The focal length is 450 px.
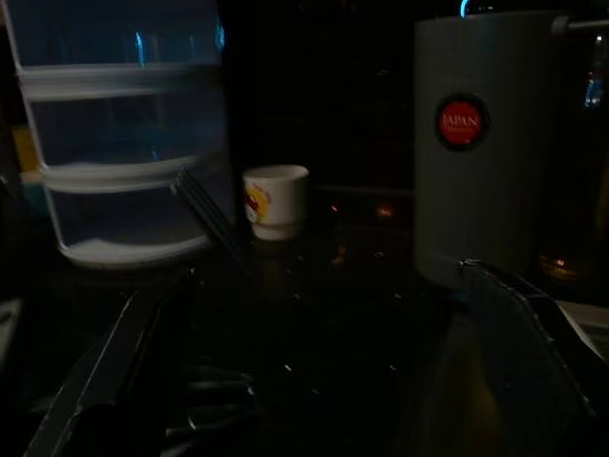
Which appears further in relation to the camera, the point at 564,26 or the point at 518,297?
the point at 564,26

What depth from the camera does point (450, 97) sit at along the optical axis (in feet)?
1.185

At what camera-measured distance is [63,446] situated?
60 millimetres

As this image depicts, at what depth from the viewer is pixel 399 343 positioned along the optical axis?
351 mm

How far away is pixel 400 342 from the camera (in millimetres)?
353

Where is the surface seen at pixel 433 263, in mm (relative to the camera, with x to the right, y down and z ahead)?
(122, 33, 424)

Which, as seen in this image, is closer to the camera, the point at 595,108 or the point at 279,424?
the point at 279,424

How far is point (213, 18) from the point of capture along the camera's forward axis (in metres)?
0.519

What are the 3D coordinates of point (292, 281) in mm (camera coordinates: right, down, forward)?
(-12, 53, 452)

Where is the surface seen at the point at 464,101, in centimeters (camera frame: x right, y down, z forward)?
(12.9, -10.3, 35.5)

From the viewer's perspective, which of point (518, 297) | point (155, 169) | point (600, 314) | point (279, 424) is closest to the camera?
point (518, 297)

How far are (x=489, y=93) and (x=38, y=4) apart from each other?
1.430 ft

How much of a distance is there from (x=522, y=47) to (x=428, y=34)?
0.243ft

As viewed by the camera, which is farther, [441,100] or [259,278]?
[259,278]

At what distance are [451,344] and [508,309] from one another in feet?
1.081

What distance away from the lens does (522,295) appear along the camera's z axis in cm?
8.6

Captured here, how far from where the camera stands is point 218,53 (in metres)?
0.537

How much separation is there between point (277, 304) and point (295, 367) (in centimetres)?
9.3

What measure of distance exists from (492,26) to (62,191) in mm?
468

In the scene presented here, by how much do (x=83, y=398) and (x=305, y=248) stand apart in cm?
46.3

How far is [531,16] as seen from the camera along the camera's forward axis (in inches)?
12.78

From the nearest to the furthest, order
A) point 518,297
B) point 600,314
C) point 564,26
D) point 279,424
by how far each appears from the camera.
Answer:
point 518,297 → point 279,424 → point 564,26 → point 600,314

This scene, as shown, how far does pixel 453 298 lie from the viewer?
0.427m
